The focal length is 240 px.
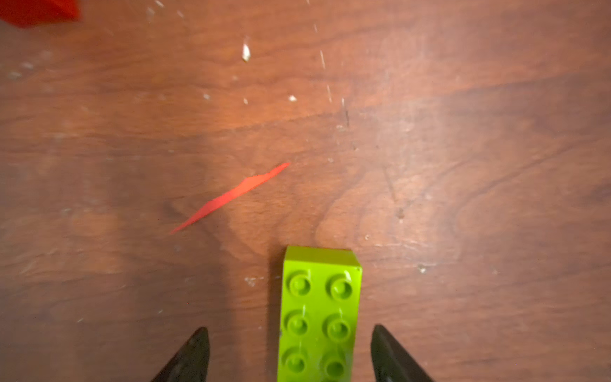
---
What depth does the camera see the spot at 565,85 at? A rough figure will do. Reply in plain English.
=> The depth is 11 centimetres.
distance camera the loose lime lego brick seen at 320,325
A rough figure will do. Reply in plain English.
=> The loose lime lego brick seen at 320,325 sits about 9 centimetres away.
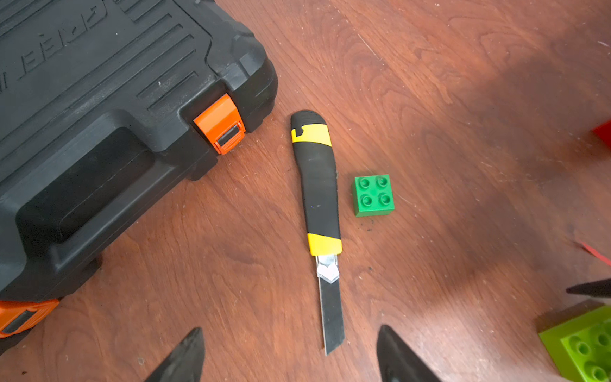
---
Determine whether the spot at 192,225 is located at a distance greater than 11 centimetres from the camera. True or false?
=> True.
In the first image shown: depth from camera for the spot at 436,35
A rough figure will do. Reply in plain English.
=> Roughly 11 centimetres from the viewpoint.
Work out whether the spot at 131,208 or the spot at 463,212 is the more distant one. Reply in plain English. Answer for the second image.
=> The spot at 463,212 is farther.
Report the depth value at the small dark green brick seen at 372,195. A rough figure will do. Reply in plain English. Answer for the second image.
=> Its depth is about 22 centimetres.
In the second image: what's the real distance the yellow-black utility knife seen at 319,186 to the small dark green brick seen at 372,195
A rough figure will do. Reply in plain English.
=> It comes to 5 centimetres.
